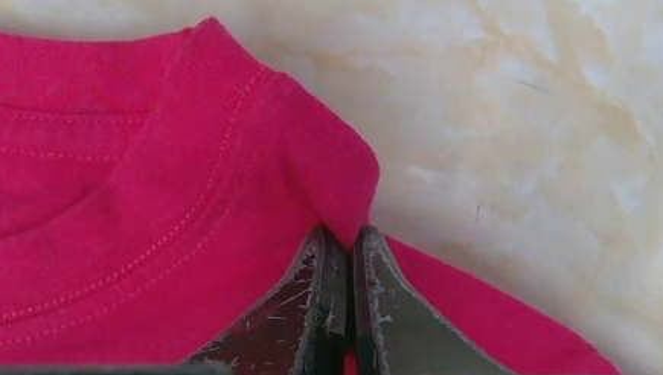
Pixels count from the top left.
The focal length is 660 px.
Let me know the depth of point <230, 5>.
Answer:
Approx. 17.4 cm.
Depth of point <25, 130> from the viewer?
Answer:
Approx. 16.7 cm.
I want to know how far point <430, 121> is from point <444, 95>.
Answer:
Approx. 0.8 cm.
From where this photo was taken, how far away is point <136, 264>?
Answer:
Approx. 16.9 cm.
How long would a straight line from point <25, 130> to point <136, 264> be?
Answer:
Approx. 4.3 cm.
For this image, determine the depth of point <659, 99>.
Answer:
Approx. 19.0 cm.
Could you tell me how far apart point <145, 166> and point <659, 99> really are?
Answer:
Approx. 14.7 cm.
